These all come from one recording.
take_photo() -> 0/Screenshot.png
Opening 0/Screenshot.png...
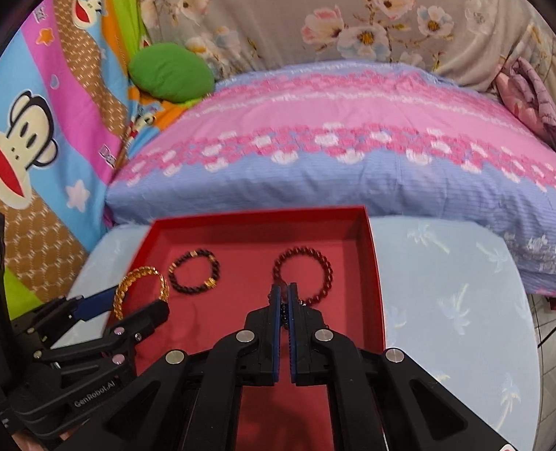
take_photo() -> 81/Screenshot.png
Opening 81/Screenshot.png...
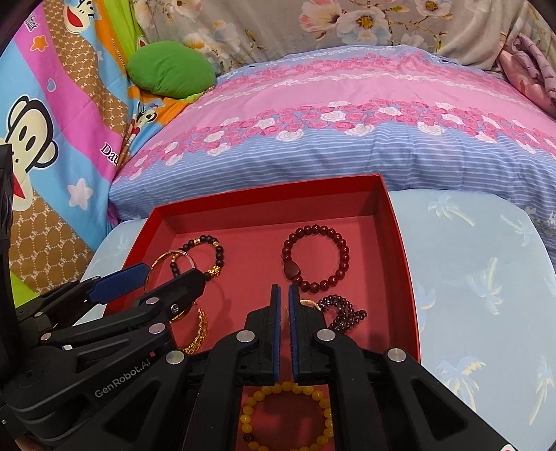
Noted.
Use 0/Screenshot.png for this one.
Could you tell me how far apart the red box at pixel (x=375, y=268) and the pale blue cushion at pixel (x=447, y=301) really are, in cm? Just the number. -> 9.6
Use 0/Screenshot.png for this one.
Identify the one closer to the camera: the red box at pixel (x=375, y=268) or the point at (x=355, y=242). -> red box at pixel (x=375, y=268)
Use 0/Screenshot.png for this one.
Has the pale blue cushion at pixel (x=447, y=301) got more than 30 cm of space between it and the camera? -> No.
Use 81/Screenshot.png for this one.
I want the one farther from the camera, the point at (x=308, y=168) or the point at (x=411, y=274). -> point at (x=308, y=168)
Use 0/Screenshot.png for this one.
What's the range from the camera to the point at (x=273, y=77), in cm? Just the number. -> 73.2
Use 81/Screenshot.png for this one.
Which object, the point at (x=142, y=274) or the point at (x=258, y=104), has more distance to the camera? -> point at (x=258, y=104)
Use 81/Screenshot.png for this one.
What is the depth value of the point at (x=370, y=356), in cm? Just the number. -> 6.8
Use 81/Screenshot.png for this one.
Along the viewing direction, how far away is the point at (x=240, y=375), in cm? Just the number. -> 6.2
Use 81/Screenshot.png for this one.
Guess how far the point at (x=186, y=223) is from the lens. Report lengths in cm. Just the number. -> 24.7
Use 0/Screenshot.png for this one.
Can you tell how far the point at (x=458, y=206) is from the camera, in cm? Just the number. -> 22.9
